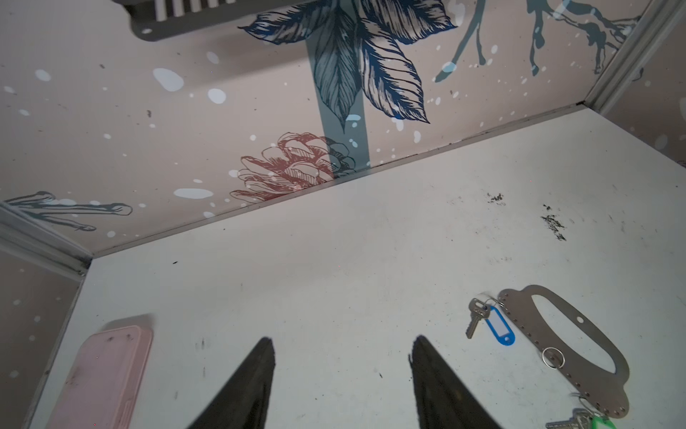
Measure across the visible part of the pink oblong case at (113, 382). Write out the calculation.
Real size ≈ 9.8 cm
Edges: (69, 371), (138, 389)
Size in the image = sqrt((138 - 69)^2 + (389 - 371)^2) = 71 px
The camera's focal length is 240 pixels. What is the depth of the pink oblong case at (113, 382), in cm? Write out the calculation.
Distance from the camera = focal length * real size / size in the image = 240 * 9.8 / 71 = 33.1 cm
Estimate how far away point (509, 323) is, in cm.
32.9
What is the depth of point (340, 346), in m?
0.338
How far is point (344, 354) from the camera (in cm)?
33.2
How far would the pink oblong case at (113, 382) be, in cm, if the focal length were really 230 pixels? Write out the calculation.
Distance from the camera = focal length * real size / size in the image = 230 * 9.8 / 71 = 31.7 cm
